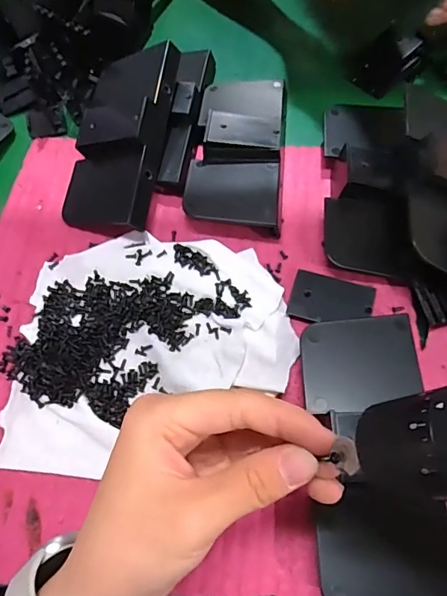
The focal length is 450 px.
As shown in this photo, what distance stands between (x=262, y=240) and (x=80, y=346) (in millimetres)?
151

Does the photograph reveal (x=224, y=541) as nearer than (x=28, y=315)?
Yes

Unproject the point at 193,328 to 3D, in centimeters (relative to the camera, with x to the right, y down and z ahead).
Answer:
(-2.0, 2.1, 30.8)

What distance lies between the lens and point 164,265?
332 millimetres

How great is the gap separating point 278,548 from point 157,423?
0.123 m

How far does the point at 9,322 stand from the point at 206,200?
0.167m

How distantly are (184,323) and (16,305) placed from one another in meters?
0.125

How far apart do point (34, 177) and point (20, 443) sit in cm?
21.8

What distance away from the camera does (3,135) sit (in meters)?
0.406

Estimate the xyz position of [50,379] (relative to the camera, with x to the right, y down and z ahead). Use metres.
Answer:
(-0.112, 0.052, 0.293)

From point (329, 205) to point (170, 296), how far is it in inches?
5.32

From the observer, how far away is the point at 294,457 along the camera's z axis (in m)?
0.188

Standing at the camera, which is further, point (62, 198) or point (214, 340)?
point (62, 198)

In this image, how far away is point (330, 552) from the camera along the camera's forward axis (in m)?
0.235

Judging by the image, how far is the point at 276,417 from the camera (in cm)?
18.6

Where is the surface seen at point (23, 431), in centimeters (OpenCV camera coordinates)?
(-12.6, 8.4, 28.6)

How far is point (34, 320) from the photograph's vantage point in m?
0.319

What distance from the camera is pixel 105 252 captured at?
33.9cm

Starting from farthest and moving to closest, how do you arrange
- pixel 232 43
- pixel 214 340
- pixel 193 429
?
pixel 232 43
pixel 214 340
pixel 193 429

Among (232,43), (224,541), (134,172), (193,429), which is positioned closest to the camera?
(193,429)

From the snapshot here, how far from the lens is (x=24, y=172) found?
15.09 inches

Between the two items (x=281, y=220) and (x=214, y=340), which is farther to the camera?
(x=281, y=220)

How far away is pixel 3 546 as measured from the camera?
26.2 cm
